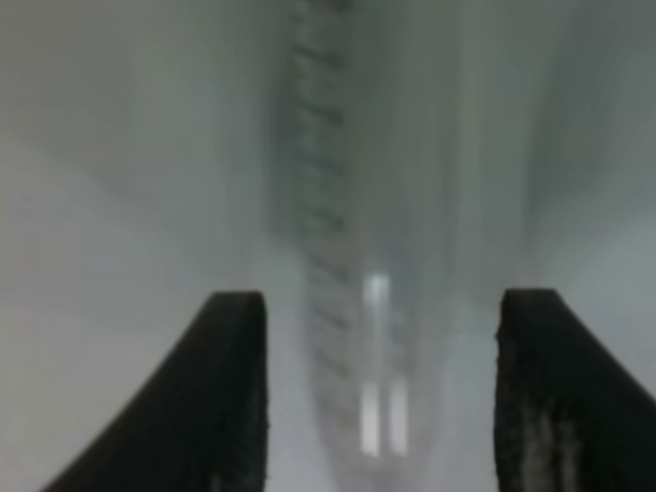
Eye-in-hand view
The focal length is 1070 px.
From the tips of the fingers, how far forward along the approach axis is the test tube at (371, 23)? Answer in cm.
roughly 2.1 centimeters
